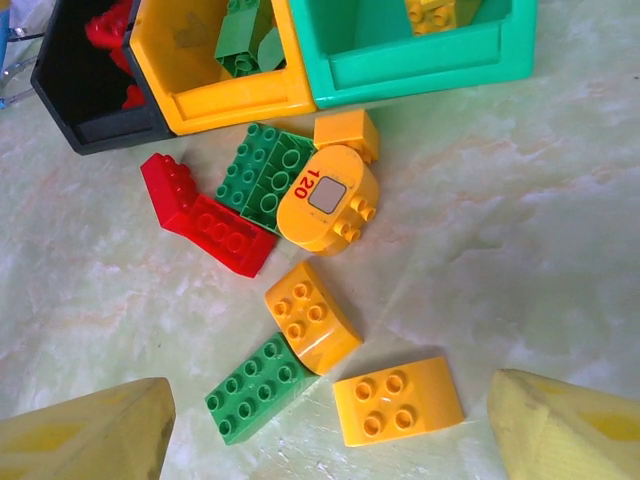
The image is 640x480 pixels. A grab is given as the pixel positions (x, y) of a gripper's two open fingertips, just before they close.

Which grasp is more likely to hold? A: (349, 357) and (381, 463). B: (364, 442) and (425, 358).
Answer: A

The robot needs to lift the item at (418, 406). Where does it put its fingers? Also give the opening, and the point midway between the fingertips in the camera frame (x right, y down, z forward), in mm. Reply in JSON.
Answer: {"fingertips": [[381, 348], [410, 458]], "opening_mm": 54, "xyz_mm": [37, 83, 200]}

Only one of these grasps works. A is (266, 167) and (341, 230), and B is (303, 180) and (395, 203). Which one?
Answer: B

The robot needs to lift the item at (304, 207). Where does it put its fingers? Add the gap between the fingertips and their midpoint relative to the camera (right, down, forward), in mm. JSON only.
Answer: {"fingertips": [[301, 153], [410, 170]], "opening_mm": 78, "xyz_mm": [19, -50, 247]}

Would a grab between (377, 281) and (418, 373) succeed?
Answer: No

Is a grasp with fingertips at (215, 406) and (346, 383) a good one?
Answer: No

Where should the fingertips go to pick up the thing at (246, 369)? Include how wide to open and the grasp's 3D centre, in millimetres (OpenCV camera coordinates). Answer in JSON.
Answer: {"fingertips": [[264, 332], [310, 409]], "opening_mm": 54, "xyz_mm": [-22, 76, 231]}

